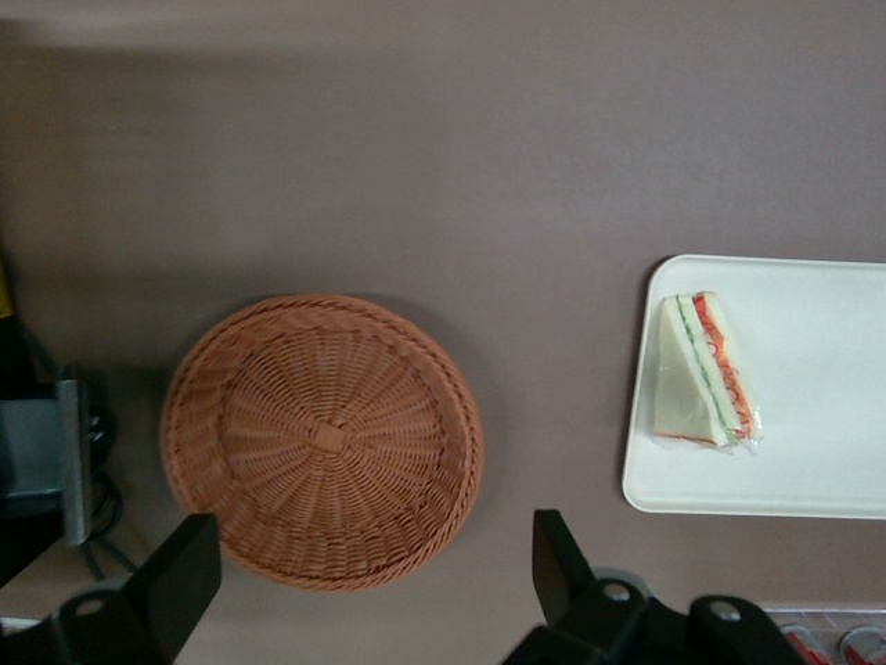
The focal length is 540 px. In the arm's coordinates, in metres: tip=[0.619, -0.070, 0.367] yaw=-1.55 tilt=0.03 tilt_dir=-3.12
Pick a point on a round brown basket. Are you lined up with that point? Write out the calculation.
Round brown basket: pixel (321, 423)
Spot straight below the gripper: (431, 321)
Error right in the image ≈ -0.108 m
Error up in the image ≈ -0.096 m
Image right, in the arm's axes = (cos(yaw), sin(yaw)) = (cos(-1.55), sin(-1.55)) = (0.021, -1.000)
Image up, in the arm's axes = (-sin(yaw), cos(yaw)) = (1.000, 0.021)
Move = error right × image right + error up × image up = -0.108 × (0.021, -1.000) + (-0.096) × (1.000, 0.021) = (-0.098, 0.106) m
New position = tip + move = (0.619, -0.070) + (-0.098, 0.106) = (0.521, 0.036) m
Length of the move = √((-0.098)² + 0.106²) = 0.144 m
Lined up (within 0.02 m)? 0.144 ≥ 0.02, so no
